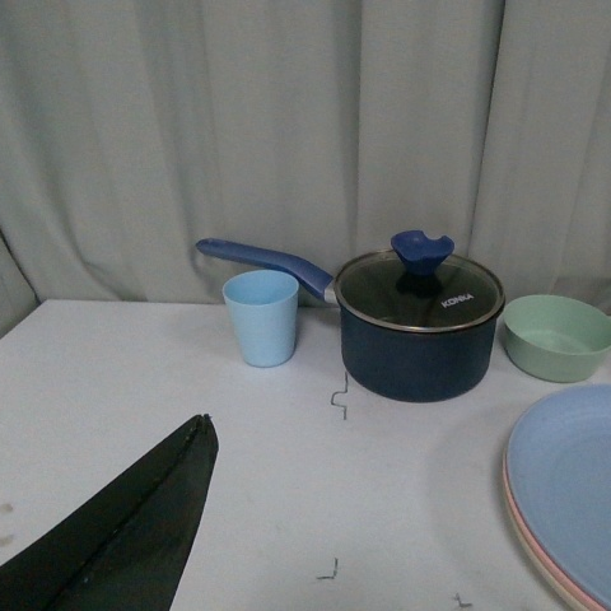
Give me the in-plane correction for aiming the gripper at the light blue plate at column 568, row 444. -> Right: 168 mm, then down: 251 mm
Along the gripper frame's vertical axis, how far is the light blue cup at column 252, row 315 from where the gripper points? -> Down: 181 mm
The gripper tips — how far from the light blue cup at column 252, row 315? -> 413 mm
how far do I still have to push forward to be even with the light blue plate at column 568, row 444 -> 247 mm
